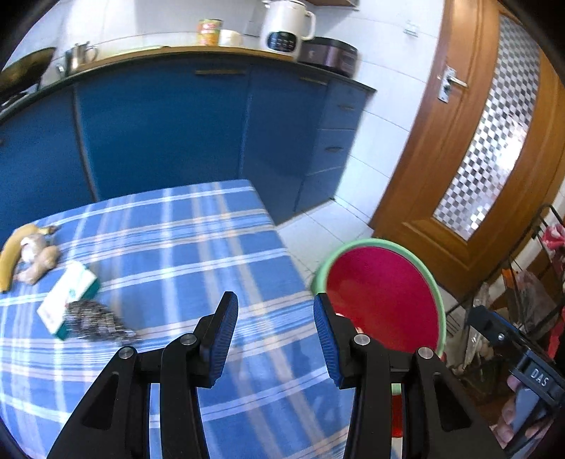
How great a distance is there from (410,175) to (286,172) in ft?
1.97

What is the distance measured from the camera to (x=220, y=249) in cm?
26.1

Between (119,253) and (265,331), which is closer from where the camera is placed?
(265,331)

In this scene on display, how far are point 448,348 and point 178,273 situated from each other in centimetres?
95.7

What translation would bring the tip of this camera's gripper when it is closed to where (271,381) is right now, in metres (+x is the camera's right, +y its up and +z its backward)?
(-0.006, -0.089, -0.033)

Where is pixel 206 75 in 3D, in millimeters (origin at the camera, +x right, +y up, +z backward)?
(-178, 416, -406)

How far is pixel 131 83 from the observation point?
296 mm

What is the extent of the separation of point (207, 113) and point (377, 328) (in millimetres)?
684

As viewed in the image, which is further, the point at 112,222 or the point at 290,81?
the point at 290,81

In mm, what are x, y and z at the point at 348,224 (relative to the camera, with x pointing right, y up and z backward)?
(429, 101, -1275)

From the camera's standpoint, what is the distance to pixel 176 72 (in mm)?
352

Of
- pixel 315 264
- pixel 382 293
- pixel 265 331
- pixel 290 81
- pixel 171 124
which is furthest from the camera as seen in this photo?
pixel 315 264

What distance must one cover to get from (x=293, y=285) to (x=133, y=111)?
49.9 centimetres

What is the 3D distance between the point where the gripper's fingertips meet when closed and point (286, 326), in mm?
91

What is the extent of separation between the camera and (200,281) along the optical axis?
22.4 centimetres

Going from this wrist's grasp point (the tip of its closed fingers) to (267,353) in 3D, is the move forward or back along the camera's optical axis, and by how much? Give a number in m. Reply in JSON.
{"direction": "forward", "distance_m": 0.053}

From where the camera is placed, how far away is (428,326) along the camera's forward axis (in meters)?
0.30

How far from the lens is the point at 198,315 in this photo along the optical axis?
197mm

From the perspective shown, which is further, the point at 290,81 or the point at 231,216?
the point at 290,81

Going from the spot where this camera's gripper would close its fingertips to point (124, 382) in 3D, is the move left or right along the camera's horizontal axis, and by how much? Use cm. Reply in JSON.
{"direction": "left", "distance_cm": 4.6}

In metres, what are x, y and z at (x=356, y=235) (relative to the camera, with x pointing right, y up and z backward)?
(0.457, 0.033, -1.215)

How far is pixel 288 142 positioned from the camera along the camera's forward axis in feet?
2.58

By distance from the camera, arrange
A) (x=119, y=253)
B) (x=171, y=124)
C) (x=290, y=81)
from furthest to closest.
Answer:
(x=290, y=81), (x=171, y=124), (x=119, y=253)

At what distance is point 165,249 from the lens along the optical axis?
246 millimetres

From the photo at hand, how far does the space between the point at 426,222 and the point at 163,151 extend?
1157 mm

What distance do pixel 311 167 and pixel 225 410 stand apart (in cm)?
102.5

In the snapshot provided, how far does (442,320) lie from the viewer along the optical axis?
26.7cm
